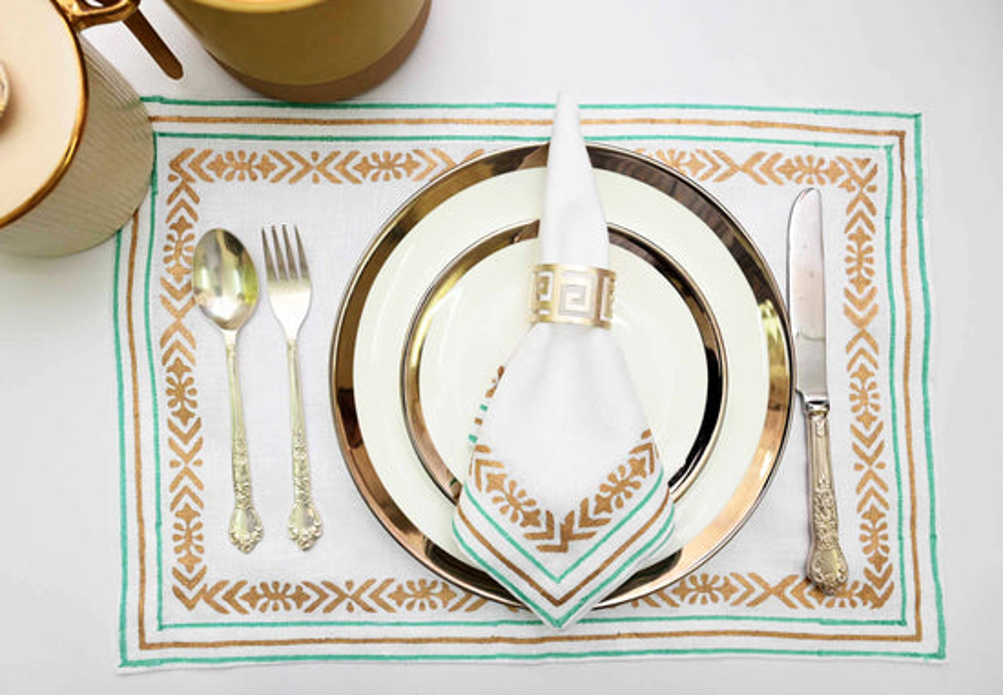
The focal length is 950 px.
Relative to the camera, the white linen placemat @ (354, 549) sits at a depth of 0.58 meters.
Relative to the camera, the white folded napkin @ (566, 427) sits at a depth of 0.53 meters.
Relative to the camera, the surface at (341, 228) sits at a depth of 0.59 meters.
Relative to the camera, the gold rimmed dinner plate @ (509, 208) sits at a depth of 0.56 meters.
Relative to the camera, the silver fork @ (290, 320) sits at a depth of 0.58 meters.
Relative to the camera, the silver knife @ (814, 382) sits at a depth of 0.57 meters.
